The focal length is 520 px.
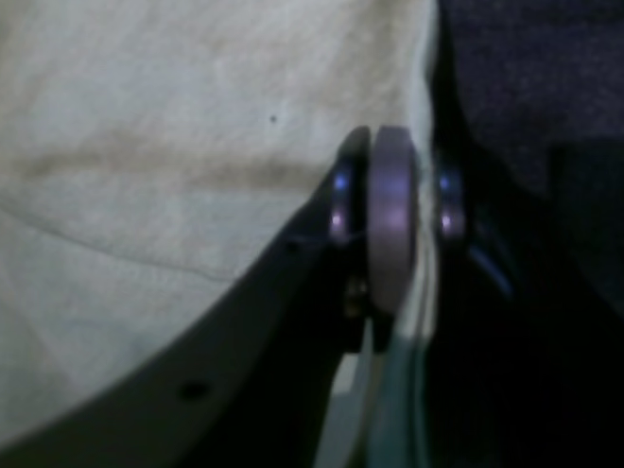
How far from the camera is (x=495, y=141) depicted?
4.20 inches

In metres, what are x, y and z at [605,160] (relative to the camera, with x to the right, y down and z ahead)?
(0.061, -0.015, 0.098)

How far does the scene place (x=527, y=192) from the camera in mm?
106

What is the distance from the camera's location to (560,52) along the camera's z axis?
0.10 metres

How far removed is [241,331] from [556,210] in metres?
0.07

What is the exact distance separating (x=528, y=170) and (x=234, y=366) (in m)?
0.07

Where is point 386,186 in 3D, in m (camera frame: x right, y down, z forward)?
(0.013, -0.008, 0.091)

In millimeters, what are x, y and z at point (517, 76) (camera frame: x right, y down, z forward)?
(43, -33, 102)

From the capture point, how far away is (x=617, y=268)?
0.332 feet

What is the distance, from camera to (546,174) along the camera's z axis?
10.4 cm

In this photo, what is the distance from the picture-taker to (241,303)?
7.5 cm

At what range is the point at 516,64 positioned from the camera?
3.98 inches

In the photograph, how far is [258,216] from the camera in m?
0.14

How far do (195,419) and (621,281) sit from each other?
0.09m

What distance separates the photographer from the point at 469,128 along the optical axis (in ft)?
0.35
